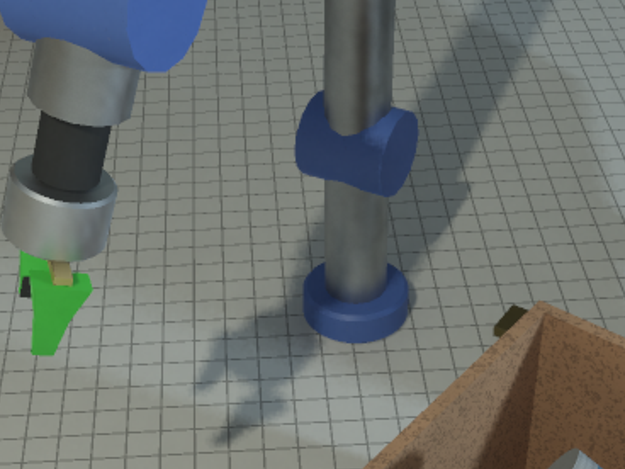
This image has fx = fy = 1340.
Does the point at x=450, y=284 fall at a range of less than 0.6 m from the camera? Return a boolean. False
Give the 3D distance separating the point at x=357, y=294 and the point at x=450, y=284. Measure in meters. About 0.13 m.
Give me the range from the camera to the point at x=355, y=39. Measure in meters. About 1.12 m.
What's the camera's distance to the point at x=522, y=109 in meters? About 1.63 m.
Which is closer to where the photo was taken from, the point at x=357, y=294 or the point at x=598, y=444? The point at x=598, y=444.
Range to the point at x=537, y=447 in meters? About 1.06 m.
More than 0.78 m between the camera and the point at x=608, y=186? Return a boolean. True
